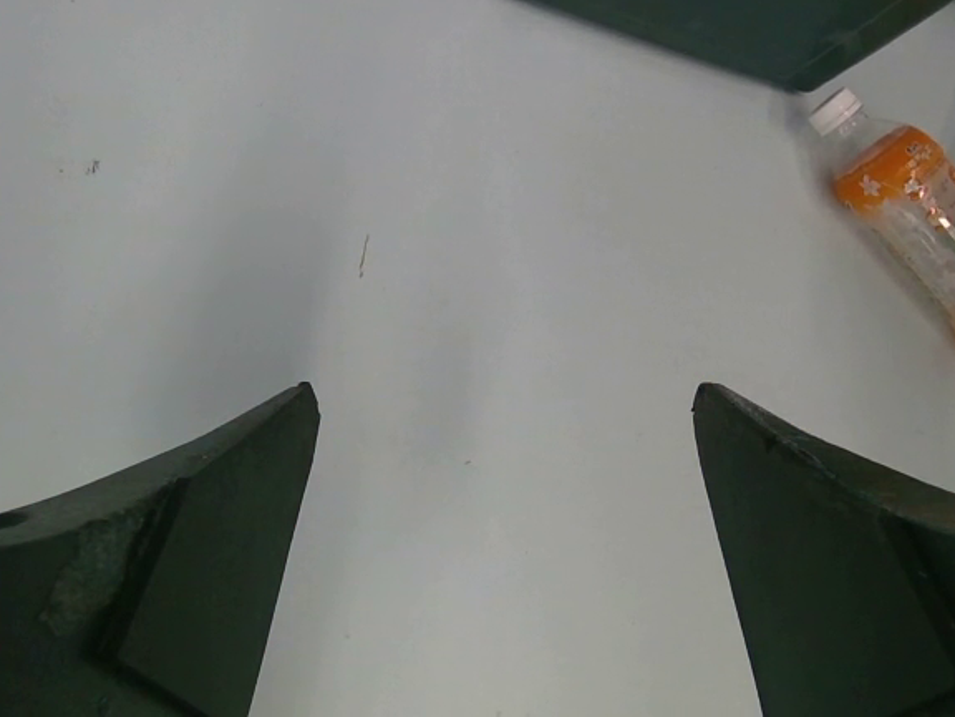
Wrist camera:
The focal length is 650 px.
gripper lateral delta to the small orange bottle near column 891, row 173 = right: 24.5cm
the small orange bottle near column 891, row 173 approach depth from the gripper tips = 25.2cm
